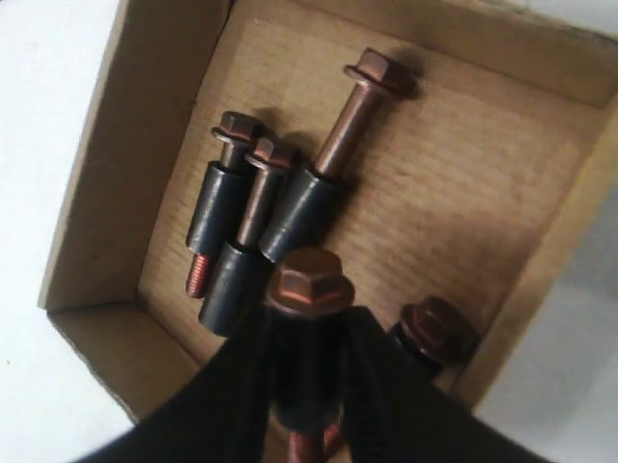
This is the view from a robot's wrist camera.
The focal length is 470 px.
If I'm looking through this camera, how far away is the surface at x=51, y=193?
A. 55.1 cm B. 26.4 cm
B.
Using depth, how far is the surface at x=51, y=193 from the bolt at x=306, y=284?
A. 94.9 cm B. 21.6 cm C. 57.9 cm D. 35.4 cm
B.
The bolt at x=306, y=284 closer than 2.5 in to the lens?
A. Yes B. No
B.
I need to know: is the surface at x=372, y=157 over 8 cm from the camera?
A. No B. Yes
B.
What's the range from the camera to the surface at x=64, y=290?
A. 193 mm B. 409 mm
A.
